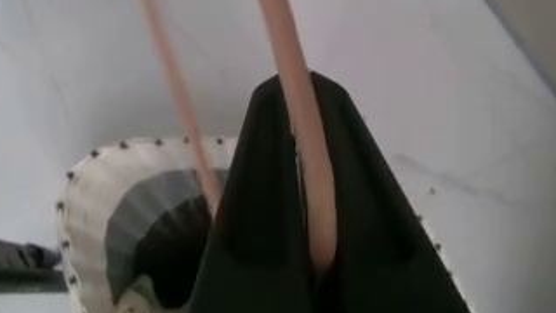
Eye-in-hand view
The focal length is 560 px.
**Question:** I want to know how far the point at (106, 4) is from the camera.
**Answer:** 115.0 cm

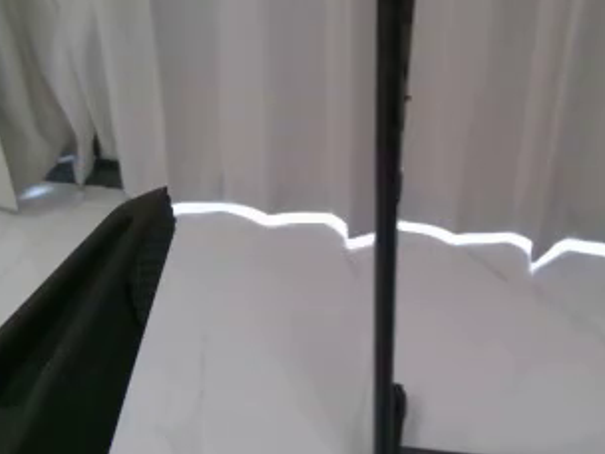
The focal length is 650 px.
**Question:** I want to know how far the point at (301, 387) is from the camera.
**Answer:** 111.3 cm

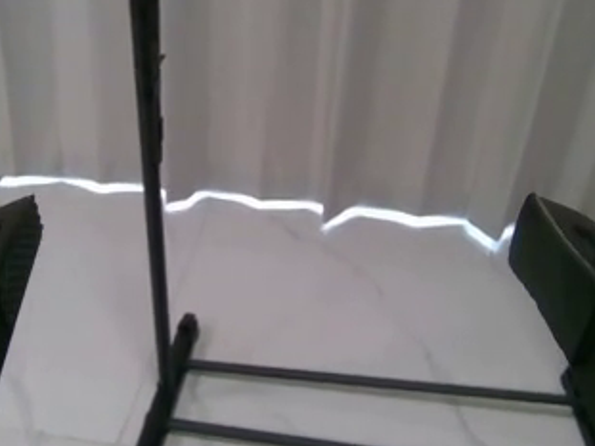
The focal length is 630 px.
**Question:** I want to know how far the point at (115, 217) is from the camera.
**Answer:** 155.0 cm

